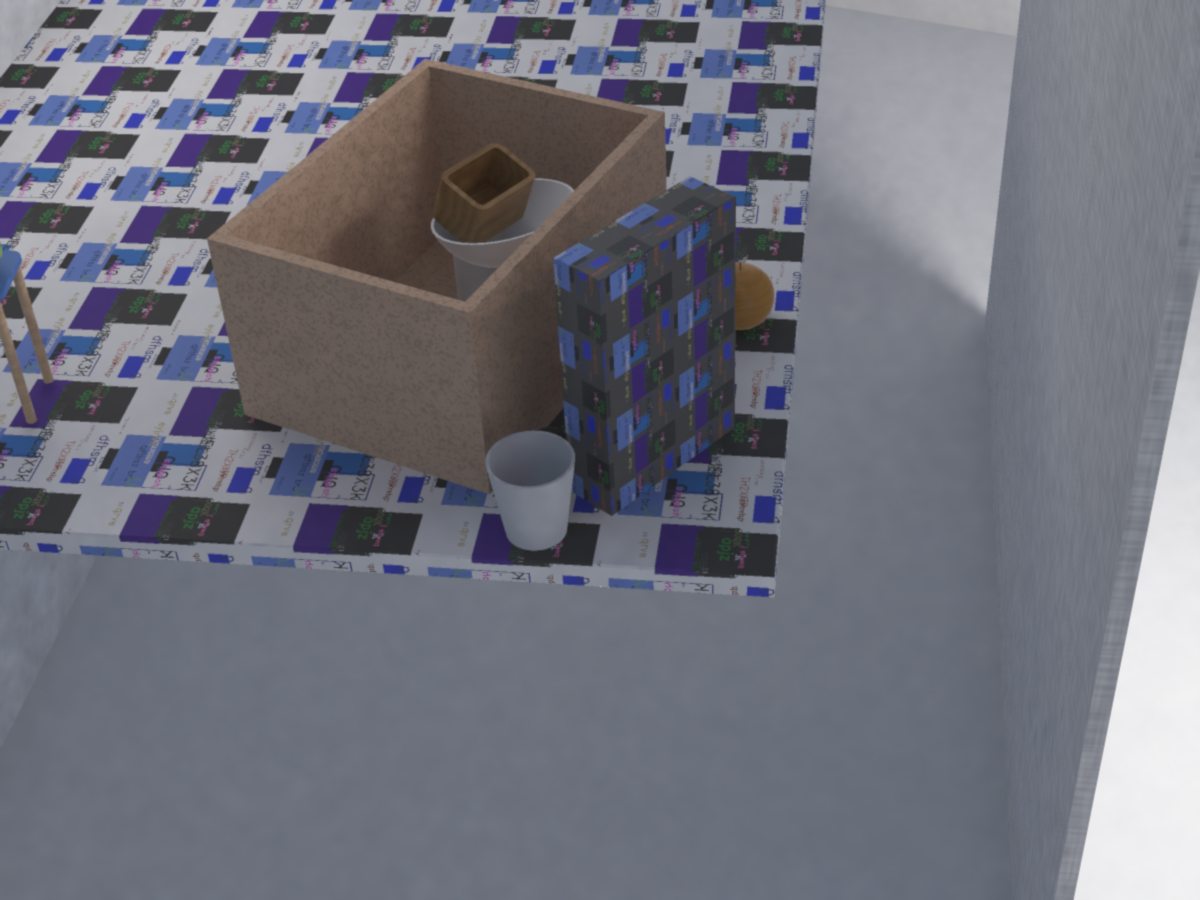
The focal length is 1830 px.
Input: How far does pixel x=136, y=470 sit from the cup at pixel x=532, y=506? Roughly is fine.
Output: Straight line: 0.4 m.
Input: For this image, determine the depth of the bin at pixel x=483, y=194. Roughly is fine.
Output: The camera is 2.0 m from the bin at pixel x=483, y=194.
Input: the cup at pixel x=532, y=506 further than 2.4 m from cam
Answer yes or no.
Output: No.
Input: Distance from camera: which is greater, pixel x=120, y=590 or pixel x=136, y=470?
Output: It's pixel x=120, y=590.
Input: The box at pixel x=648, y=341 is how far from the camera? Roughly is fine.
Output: Roughly 1.7 m from the viewpoint.
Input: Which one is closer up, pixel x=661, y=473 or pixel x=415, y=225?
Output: The closer one is pixel x=661, y=473.
